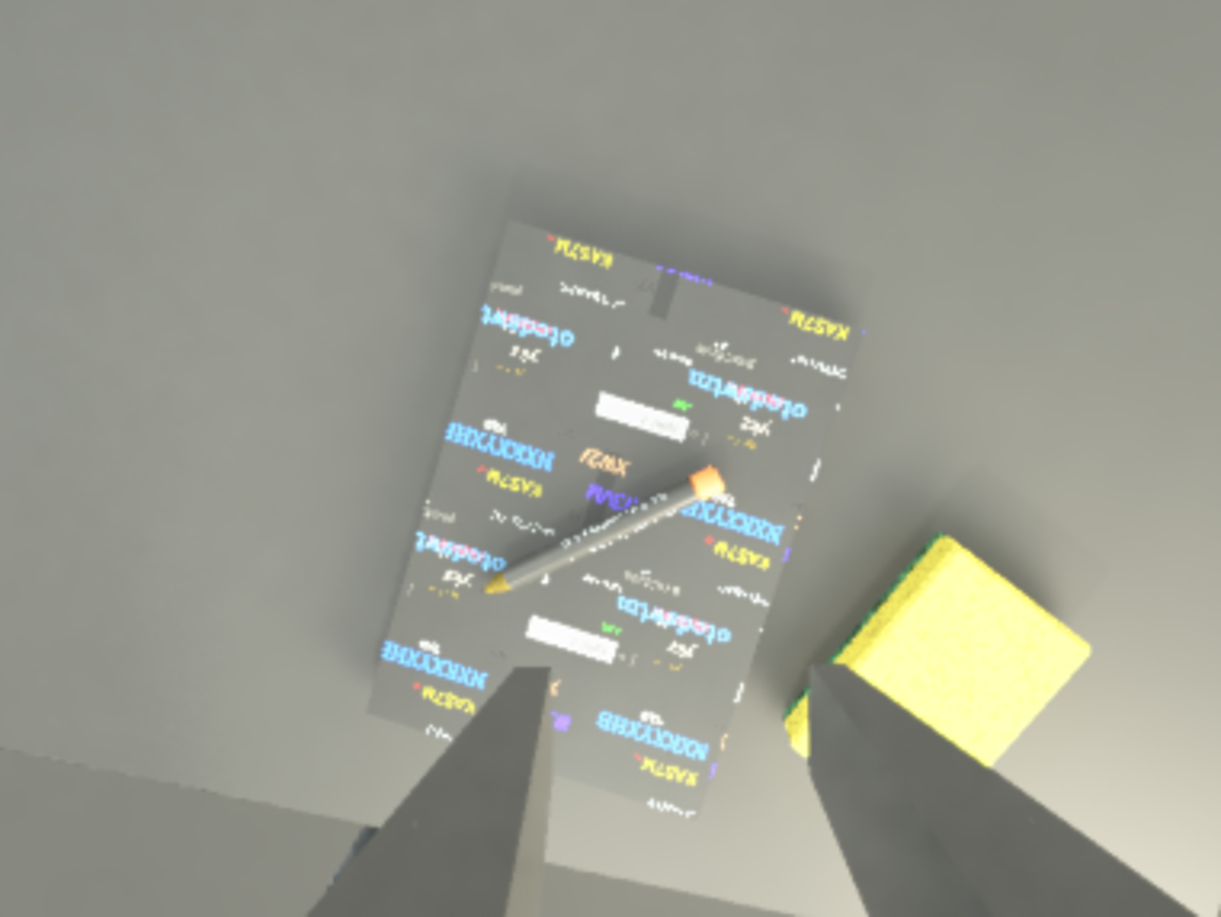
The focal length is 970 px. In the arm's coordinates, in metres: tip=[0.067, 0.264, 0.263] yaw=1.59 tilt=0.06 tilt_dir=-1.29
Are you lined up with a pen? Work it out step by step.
Pen: pixel (607, 530)
Spot straight below the gripper: (664, 448)
Offset right in the picture ≈ -0.023 m
Offset up in the picture ≈ -0.032 m
Picture right, in the arm's axes = (cos(yaw), sin(yaw)) = (cos(1.59), sin(1.59)) = (-0.019, 1.000)
Picture up, in the arm's axes = (-sin(yaw), cos(yaw)) = (-1.000, -0.019)
Move = offset right × picture right + offset up × picture up = -0.023 × (-0.019, 1.000) + (-0.032) × (-1.000, -0.019) = (0.032, -0.022) m
Goal = tip + move = (0.067, 0.264) + (0.032, -0.022) = (0.099, 0.242) m
Length of the move = √(0.032² + (-0.022)²) = 0.039 m
Lined up (within 0.02 m)? 0.039 ≥ 0.02, so no
